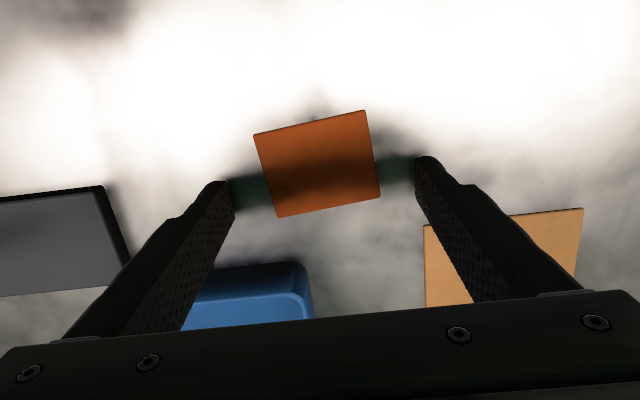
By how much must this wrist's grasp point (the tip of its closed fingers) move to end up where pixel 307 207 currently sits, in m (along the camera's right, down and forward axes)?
(-0.008, 0.010, 0.005)

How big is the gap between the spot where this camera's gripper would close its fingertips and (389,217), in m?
0.04

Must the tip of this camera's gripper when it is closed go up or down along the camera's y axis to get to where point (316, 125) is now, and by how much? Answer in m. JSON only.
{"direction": "up", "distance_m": 0.032}

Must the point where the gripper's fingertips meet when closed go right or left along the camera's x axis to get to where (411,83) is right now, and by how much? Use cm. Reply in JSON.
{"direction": "right", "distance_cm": 4.5}

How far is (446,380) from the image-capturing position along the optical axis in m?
0.06

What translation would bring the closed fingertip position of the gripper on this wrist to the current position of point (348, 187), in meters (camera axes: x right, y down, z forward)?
(0.015, -0.001, 0.000)

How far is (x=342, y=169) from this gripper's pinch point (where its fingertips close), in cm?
1.6

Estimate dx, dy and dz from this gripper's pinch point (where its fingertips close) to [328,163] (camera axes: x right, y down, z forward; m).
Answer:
(0.004, -0.014, -0.005)

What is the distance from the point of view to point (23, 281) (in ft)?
0.74

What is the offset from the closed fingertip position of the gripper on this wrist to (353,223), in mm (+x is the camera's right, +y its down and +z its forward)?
(19, 20, 13)

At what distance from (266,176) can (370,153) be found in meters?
0.06

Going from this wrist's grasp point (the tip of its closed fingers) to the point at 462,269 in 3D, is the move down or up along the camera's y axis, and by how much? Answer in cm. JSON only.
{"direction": "down", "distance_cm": 3.1}

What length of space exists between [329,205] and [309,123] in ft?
0.15

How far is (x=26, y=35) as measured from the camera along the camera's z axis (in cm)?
18.2

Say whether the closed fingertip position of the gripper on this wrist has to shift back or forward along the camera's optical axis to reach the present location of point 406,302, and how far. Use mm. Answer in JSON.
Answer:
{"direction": "forward", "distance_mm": 35}

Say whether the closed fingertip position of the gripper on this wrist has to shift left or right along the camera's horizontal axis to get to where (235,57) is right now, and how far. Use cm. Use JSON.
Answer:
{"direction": "left", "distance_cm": 4.2}

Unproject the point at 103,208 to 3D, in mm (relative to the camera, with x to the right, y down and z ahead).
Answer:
(-119, 5, 209)

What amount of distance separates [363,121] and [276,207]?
0.221 feet

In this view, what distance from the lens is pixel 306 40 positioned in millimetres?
182

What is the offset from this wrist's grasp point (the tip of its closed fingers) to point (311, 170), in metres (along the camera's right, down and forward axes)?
(-0.005, -0.010, -0.003)
